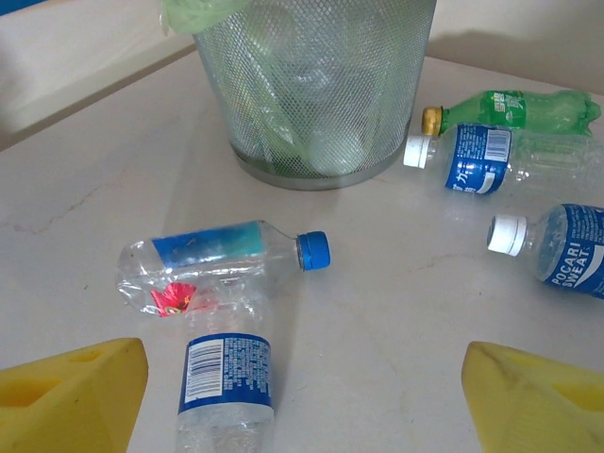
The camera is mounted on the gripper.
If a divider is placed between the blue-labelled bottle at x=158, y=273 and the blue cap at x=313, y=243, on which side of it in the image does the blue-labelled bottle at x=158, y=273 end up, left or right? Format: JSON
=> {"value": "left"}
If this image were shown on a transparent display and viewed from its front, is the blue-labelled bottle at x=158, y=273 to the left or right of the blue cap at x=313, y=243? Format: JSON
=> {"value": "left"}
